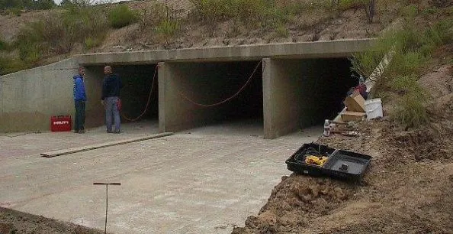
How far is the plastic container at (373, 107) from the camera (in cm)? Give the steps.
Edges: (373, 98), (373, 118)
Real size parallel to the image plane ~ 28.9 cm
Size in pixels = 118 - 98 = 20 px
Focal length ~ 480 px
Depth = focal length * real size / size in pixels = 480 * 28.9 / 20 = 693.6 cm
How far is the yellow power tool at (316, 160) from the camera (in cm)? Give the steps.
Edges: (304, 160), (326, 161)
Real size parallel to the image plane ~ 24.5 cm
Size in pixels = sqrt((326 - 304)**2 + (161 - 160)**2) = 22 px
Depth = focal length * real size / size in pixels = 480 * 24.5 / 22 = 534.5 cm
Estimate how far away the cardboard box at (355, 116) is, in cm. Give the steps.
Edges: (340, 116), (366, 116)
Real size parallel to the image plane ~ 38.0 cm
Size in pixels = 366 - 340 = 26 px
Depth = focal length * real size / size in pixels = 480 * 38.0 / 26 = 701.5 cm
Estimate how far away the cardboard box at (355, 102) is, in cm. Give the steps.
Edges: (344, 103), (365, 103)
Real size parallel to the image plane ~ 31.2 cm
Size in pixels = 365 - 344 = 21 px
Depth = focal length * real size / size in pixels = 480 * 31.2 / 21 = 713.1 cm
